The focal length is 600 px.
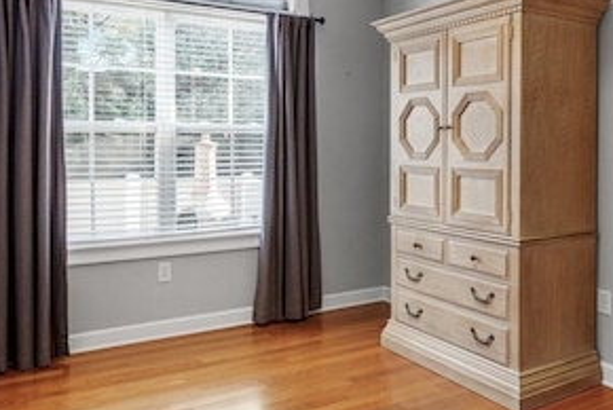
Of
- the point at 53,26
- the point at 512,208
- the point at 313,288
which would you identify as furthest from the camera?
the point at 313,288

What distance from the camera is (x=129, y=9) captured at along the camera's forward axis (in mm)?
3668

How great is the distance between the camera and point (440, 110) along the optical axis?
3061 mm

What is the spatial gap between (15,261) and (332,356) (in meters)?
1.77

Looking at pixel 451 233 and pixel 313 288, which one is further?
pixel 313 288

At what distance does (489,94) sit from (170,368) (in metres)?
2.18

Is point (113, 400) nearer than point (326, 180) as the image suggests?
Yes

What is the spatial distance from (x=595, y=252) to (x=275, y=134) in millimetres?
2066

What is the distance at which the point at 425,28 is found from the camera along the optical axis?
3082 mm

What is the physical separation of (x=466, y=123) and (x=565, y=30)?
0.64 metres

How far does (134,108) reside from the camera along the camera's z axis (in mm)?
3738

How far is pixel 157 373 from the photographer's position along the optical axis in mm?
3284

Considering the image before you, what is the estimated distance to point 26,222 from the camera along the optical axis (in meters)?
3.32

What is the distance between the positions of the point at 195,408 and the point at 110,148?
5.50ft

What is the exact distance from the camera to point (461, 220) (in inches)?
117

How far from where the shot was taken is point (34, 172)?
3336mm

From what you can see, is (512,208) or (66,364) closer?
(512,208)

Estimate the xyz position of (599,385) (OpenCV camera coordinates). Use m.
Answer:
(1.45, 0.88, 2.91)

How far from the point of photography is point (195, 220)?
13.1 feet

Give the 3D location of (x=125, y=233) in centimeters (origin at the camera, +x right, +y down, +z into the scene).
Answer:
(-108, 16, 379)

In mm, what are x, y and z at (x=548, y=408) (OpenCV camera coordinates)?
(1092, 906, 2684)

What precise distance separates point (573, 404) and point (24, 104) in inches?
122

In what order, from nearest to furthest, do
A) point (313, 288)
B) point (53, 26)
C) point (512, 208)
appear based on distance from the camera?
point (512, 208)
point (53, 26)
point (313, 288)
